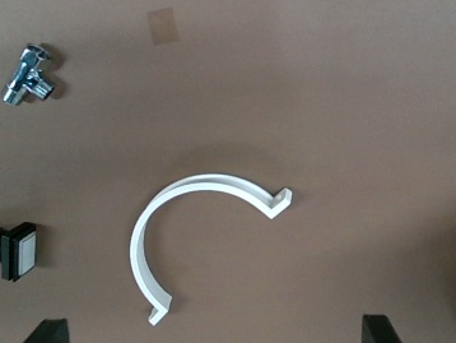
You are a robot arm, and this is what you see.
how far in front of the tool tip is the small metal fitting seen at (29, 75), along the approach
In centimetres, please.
28.8 centimetres

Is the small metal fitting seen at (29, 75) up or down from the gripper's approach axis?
Up

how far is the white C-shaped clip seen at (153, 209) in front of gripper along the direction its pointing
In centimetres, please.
30.7 centimetres

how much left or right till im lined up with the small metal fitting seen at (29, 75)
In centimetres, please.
Left: 18.9 centimetres

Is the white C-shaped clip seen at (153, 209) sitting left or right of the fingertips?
Left

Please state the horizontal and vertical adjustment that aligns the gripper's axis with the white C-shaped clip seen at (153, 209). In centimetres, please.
Left: 8.2 centimetres, down: 3.2 centimetres

